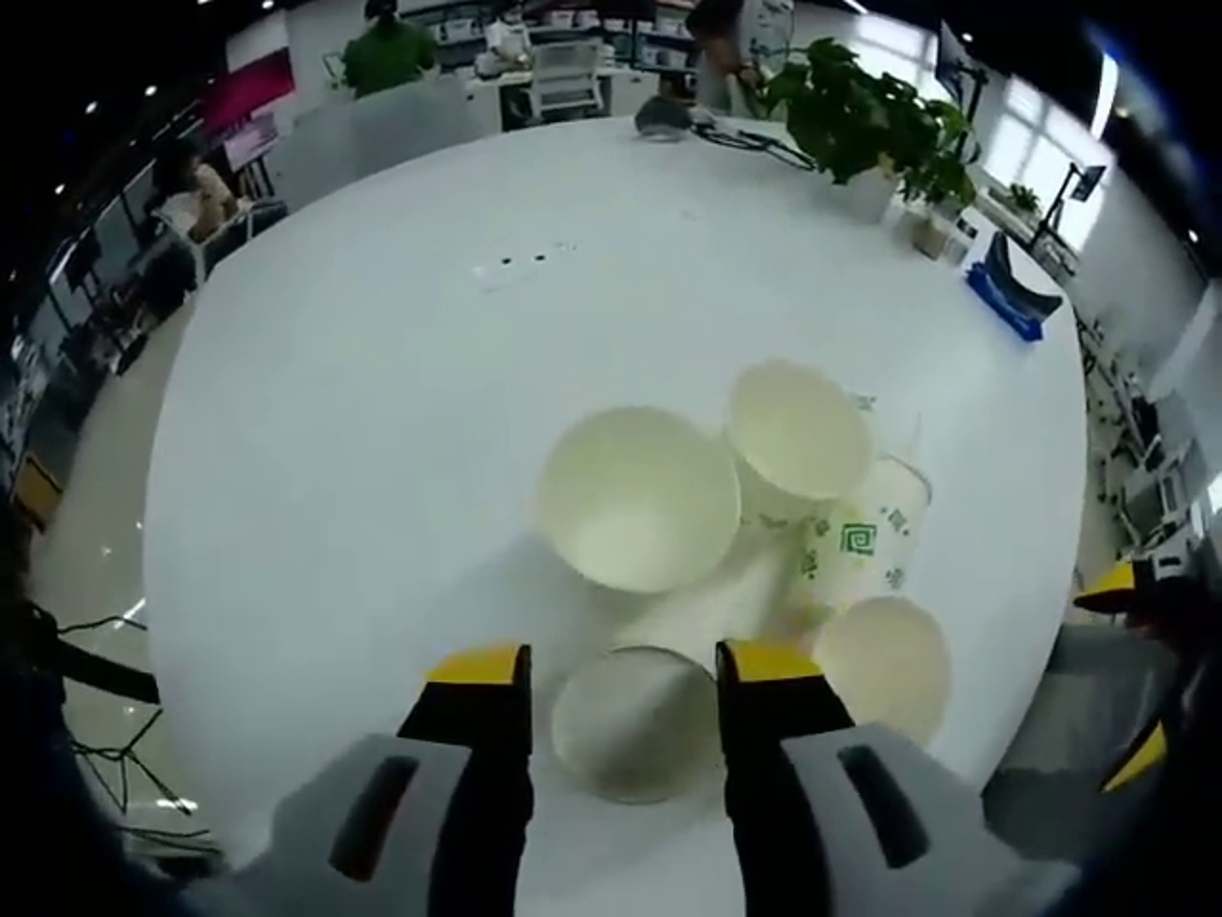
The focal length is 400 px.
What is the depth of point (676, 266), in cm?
35.4
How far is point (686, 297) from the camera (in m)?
0.328
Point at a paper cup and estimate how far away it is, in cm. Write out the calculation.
Pixel: (638, 505)
Edge pixels: (549, 455), (730, 546)
Size in pixels = sqrt((730 - 549)^2 + (546 - 455)^2) = 203 px
Actual size ≈ 7.4 cm
Distance from the camera = focal length * actual size / size in pixels = 400 * 7.4 / 203 = 14.6 cm
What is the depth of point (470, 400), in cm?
26.1
